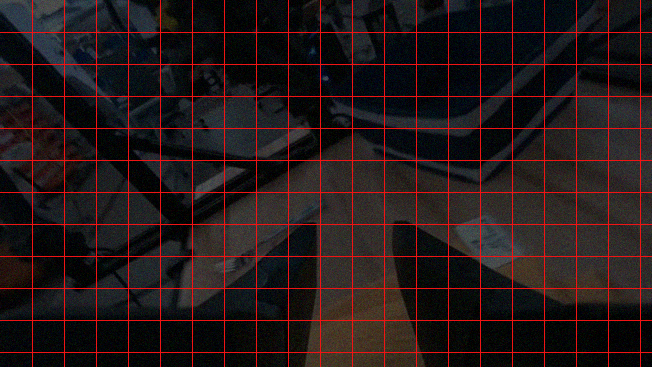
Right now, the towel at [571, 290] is 28 centimetres from the gripper tips.
